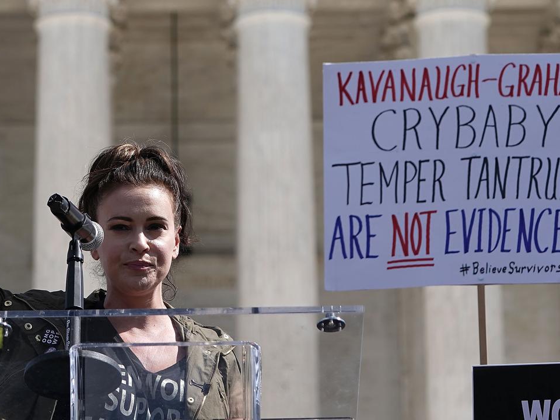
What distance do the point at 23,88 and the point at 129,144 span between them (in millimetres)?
34283

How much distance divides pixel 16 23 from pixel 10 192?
5904mm

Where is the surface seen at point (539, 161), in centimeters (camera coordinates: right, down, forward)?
(238, -45, 1095)

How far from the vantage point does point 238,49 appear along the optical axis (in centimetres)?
3321

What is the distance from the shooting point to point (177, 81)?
40682 mm

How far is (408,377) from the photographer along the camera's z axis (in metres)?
39.6

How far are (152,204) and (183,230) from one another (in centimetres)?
61

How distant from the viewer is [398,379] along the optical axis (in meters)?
40.1

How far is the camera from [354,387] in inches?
223

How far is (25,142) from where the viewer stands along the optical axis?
1591 inches

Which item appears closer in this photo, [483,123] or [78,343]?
[78,343]

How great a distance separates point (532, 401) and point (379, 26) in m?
31.8

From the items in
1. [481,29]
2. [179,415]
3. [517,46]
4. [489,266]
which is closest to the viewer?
[179,415]

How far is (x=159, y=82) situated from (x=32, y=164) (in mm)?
5144

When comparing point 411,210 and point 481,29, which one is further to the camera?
point 481,29

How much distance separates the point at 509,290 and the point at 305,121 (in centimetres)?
1309

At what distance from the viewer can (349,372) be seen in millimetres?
5645

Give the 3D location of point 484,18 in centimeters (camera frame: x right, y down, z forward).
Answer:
(546, -510, 3184)

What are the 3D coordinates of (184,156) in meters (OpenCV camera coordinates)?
(-3.28, -1.84, 40.90)

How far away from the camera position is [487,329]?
30155 millimetres

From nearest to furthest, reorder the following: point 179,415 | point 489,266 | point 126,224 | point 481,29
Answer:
point 179,415
point 126,224
point 489,266
point 481,29

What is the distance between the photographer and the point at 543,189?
1080 cm

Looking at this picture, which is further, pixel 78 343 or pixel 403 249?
pixel 403 249
